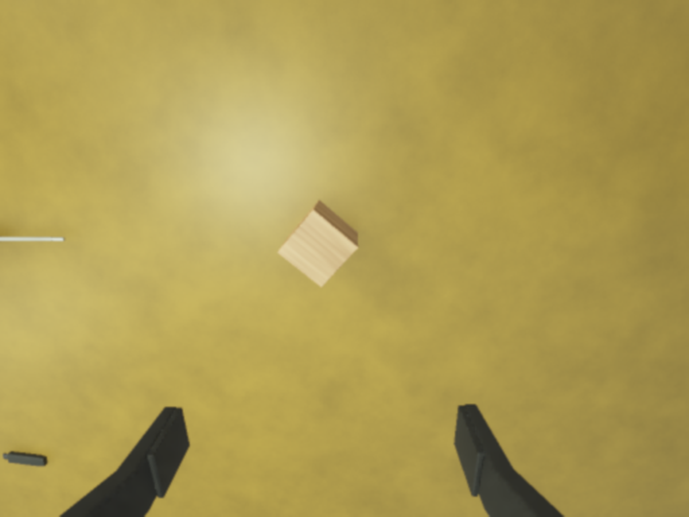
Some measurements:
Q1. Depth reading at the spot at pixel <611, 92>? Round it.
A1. About 0.27 m

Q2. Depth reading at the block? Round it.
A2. About 0.27 m

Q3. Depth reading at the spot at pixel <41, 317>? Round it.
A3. About 0.35 m

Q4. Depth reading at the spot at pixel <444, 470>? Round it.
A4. About 0.40 m

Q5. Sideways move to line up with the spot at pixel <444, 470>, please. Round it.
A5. 0.12 m right

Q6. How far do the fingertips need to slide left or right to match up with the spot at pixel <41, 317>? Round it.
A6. 0.29 m left

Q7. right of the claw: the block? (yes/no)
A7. No

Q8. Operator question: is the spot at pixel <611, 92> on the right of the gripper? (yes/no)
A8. Yes

